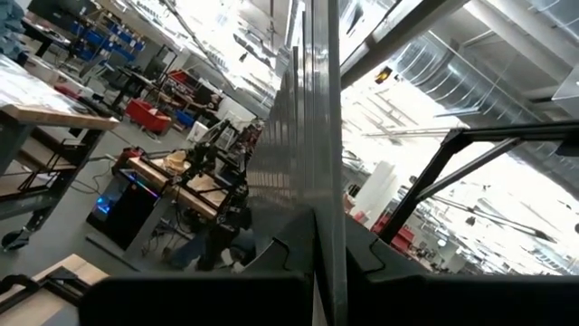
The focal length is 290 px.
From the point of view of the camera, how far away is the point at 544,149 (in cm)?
262.9

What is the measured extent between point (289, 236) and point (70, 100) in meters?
2.00

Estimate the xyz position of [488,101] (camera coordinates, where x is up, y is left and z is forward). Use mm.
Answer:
(524, -1623, 2394)

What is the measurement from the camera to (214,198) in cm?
251.8

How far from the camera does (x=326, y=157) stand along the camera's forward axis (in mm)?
75

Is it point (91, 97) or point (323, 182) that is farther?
point (91, 97)

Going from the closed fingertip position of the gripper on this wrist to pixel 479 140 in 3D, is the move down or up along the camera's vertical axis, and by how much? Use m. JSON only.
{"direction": "up", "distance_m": 0.082}

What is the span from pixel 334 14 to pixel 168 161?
2.79 metres

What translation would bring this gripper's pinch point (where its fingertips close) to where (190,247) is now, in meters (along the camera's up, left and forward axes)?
(-0.859, 1.088, 3.015)

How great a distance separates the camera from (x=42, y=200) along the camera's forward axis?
5.764 ft

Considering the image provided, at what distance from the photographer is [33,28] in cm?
327.6

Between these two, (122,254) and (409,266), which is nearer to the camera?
(409,266)

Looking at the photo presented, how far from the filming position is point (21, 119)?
1192 millimetres

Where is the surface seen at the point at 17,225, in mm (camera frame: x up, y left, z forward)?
(-386, 1748, 1854)

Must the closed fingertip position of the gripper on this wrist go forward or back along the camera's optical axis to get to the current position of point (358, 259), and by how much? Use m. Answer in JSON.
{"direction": "back", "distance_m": 0.046}

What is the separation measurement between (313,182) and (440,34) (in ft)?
9.08

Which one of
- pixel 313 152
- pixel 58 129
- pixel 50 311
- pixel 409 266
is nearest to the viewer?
pixel 409 266

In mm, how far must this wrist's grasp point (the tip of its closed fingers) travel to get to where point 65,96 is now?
2015

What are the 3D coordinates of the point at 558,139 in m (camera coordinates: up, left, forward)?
(0.048, -0.483, 0.523)

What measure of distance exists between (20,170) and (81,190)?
141.0 centimetres

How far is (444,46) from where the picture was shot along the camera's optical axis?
7.557 feet

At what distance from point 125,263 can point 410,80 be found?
2.85 m

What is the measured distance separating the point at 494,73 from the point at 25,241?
3627 millimetres

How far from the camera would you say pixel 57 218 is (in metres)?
2.27

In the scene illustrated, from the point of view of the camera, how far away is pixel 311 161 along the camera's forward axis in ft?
0.30

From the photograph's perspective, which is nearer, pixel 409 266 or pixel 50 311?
pixel 409 266

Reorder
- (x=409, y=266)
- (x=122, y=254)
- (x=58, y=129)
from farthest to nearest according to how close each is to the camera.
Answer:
(x=122, y=254) → (x=58, y=129) → (x=409, y=266)
